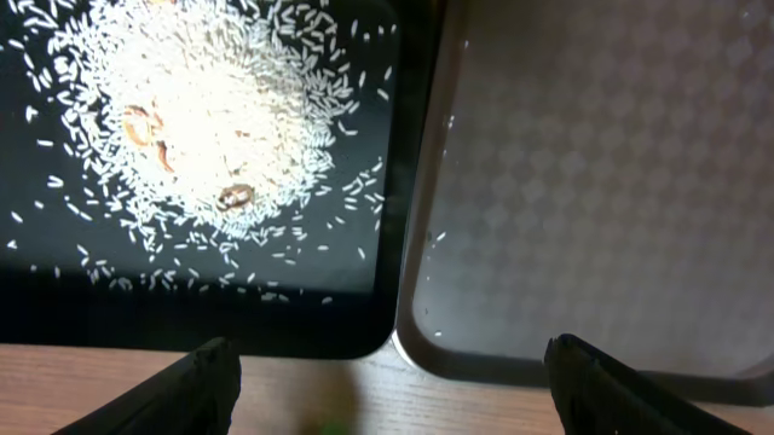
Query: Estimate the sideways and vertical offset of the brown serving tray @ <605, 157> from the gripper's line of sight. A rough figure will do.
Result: 12 centimetres right / 1 centimetre up
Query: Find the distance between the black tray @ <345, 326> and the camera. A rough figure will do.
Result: 23 centimetres
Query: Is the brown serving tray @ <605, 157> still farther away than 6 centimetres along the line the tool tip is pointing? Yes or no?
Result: Yes
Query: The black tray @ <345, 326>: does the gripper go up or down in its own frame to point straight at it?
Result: Down
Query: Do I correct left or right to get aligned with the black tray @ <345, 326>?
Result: Left
